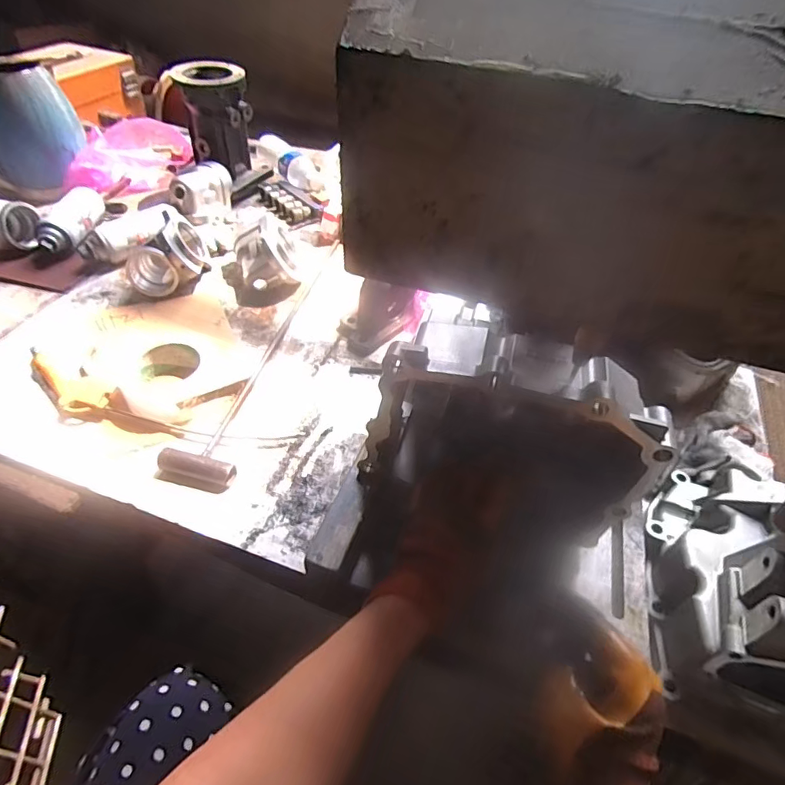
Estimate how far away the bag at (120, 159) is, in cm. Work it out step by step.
Endpoints: (75, 158), (192, 158)
Real size ≈ 23.7 cm
Size in pixels = 192 - 75 = 117 px
Focal length ≈ 510 px
Distance = focal length × real size / size in pixels = 510 × 23.7 / 117 = 103.3 cm
